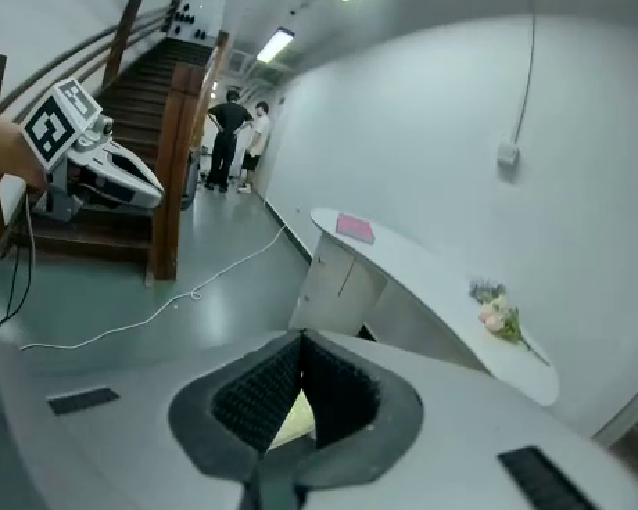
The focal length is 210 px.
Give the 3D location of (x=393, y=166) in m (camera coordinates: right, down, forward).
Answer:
(0.514, -0.589, 1.308)

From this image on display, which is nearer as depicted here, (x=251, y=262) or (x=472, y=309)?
(x=472, y=309)

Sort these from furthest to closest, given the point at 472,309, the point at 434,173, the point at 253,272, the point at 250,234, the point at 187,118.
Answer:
the point at 250,234
the point at 253,272
the point at 434,173
the point at 187,118
the point at 472,309

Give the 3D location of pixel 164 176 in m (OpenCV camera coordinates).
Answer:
(-0.854, -0.407, 0.935)

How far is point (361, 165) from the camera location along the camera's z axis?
61.13 inches

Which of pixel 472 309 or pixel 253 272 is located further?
pixel 253 272

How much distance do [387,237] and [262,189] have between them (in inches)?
112.21

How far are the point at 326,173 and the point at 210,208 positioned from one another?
1.548 metres

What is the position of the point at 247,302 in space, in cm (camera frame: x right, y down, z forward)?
(-47.8, 33.1, 138.0)

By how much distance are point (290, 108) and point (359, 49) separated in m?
1.471

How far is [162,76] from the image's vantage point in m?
1.836

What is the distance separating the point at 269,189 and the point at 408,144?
7.793 ft

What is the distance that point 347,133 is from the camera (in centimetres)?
167.1

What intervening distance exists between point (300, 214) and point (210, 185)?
74.25 inches

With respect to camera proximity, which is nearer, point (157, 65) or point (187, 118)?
point (187, 118)

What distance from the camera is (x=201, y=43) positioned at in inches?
99.69

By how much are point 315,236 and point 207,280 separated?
3.520ft

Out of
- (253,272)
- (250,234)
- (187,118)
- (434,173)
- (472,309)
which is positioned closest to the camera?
(472,309)

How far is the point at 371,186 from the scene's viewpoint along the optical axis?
1478 mm

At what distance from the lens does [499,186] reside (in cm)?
78.7

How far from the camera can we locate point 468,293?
754 millimetres

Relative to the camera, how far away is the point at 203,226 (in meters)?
2.000

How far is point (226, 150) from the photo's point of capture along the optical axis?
2.827m
